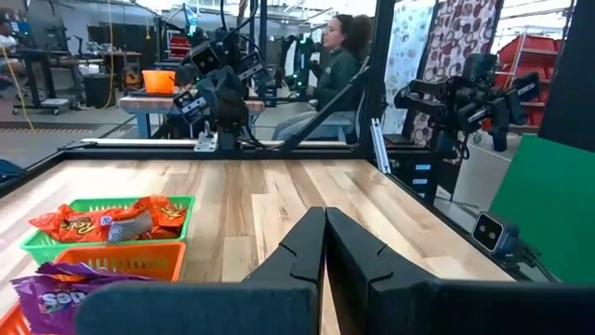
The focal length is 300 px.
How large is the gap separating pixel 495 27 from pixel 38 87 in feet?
18.819

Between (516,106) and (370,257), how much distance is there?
819 millimetres

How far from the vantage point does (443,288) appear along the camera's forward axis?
3.6cm

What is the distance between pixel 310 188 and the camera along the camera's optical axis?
614 mm

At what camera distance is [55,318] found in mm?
222

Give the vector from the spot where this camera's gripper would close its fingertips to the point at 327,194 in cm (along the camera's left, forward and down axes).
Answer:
(-4.5, 48.0, 2.9)

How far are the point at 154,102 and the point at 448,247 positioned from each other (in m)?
1.650

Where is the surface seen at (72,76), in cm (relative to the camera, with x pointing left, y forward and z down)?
(344.0, 452.4, -141.8)

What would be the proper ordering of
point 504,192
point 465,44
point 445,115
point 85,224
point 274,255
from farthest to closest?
point 465,44
point 504,192
point 445,115
point 85,224
point 274,255

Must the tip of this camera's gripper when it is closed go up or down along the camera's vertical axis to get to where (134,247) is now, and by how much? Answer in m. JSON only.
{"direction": "down", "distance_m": 0.060}

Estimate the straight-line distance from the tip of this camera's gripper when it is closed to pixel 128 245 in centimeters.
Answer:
27.3

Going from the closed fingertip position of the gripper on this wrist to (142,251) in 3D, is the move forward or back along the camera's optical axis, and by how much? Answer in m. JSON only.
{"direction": "forward", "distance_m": 0.194}

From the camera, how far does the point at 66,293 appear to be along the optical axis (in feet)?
0.773

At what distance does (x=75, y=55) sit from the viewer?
14.304 feet

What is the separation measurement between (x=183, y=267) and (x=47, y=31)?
543.5 cm

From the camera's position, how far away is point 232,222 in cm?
46.9

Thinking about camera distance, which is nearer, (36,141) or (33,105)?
(36,141)

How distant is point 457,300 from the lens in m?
0.035

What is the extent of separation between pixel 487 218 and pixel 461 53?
8.882 feet

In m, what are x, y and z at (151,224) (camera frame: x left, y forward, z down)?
(0.174, 0.351, 0.064)

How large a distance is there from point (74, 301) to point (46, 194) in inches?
15.10

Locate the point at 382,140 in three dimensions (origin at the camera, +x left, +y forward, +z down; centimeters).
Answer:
(-21.2, 77.0, -7.5)

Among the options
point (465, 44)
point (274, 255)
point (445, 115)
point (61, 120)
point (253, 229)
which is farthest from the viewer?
point (61, 120)

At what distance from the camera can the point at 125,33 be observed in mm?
4397

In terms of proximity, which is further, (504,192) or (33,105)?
(33,105)

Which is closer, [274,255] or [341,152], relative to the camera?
[274,255]

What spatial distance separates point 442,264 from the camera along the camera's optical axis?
1.311 feet
